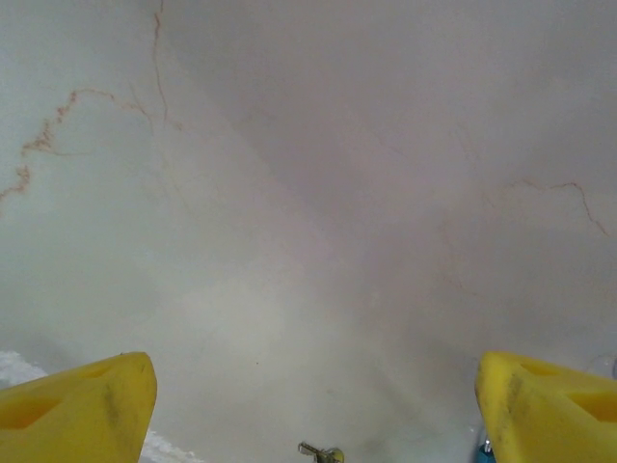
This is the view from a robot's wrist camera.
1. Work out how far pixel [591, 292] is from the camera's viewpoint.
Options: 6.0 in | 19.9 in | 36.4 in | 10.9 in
10.9 in
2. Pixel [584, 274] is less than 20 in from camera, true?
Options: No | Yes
Yes
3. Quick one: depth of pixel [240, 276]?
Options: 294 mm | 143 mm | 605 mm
143 mm
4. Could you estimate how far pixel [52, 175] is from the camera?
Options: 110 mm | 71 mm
110 mm
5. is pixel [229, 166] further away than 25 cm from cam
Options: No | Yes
No
